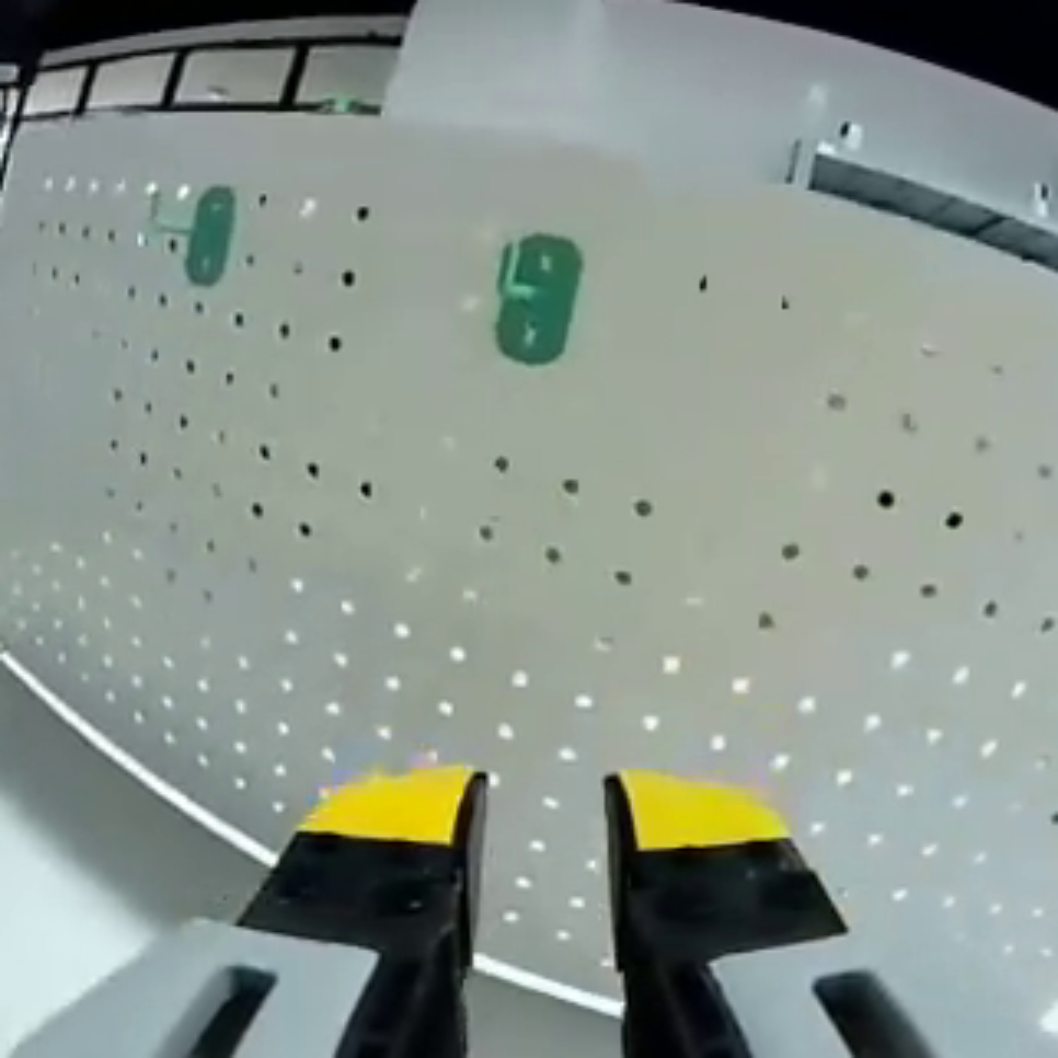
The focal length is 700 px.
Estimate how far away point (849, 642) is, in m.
0.21
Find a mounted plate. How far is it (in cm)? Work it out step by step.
Position in the image: (540, 297)
Opposite edges: (522, 364), (548, 235)
Size in pixels = √((548 − 522)² + (364 − 235)²) = 132 px
Physical size ≈ 4.5 cm
Distance from the camera = focal length × physical size / size in pixels = 700 × 4.5 / 132 = 23.9 cm
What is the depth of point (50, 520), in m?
0.33
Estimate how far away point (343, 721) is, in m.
0.28
